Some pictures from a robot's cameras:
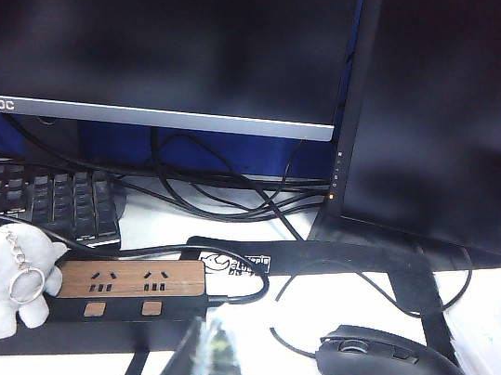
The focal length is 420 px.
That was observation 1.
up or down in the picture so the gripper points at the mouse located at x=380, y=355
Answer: Down.
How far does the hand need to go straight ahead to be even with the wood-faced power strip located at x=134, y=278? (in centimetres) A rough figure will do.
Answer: 18 cm.
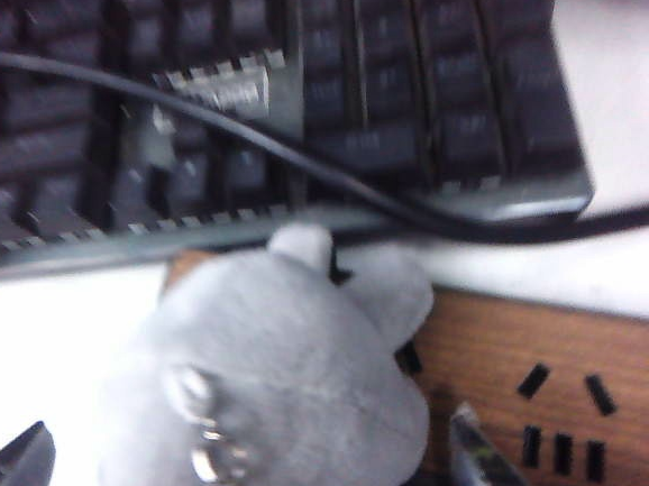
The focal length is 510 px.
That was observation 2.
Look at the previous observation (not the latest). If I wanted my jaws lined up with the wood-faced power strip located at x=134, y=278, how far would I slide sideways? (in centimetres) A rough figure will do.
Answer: Left: 9 cm.
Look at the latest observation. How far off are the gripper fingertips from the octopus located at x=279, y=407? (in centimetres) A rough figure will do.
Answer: 2 cm.
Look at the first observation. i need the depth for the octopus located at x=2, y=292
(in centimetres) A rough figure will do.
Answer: 29 cm.
